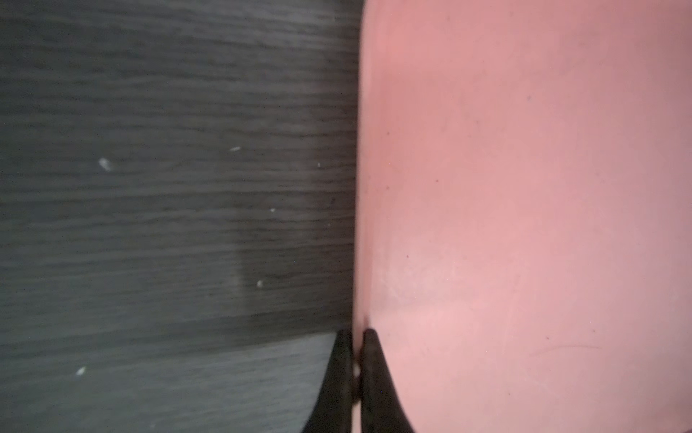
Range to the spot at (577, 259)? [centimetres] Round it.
11 centimetres

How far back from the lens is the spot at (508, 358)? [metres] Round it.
0.12 metres

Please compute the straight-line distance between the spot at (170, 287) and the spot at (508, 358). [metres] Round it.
0.15 metres

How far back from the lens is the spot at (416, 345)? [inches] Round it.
4 inches

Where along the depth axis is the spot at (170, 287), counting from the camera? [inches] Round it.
3 inches

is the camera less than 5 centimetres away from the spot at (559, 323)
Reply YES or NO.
NO

